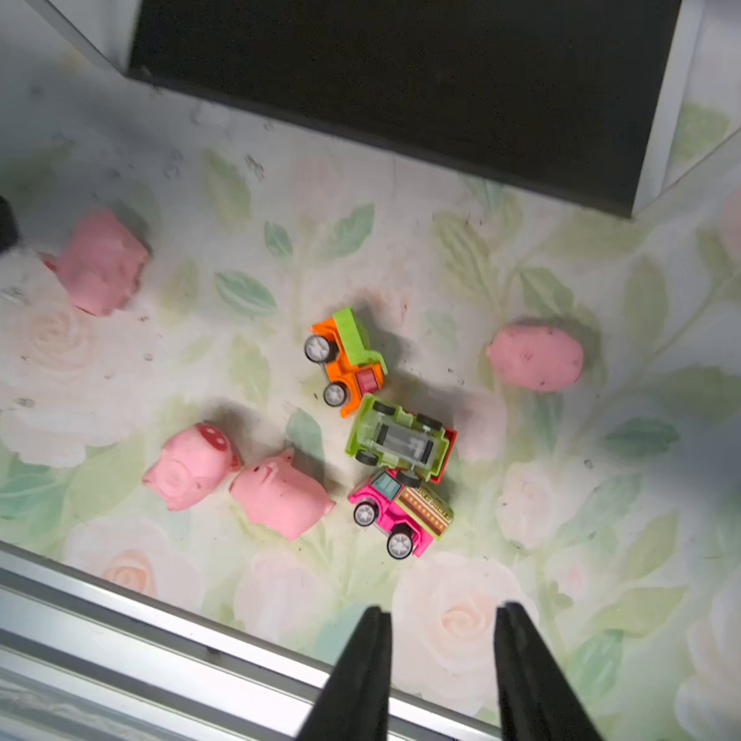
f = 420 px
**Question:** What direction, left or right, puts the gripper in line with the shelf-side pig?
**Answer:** Right, judging by the image.

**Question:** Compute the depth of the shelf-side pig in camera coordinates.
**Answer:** That's 211 millimeters.

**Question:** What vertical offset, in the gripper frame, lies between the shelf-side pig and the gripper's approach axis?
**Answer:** Just 5 millimeters up.

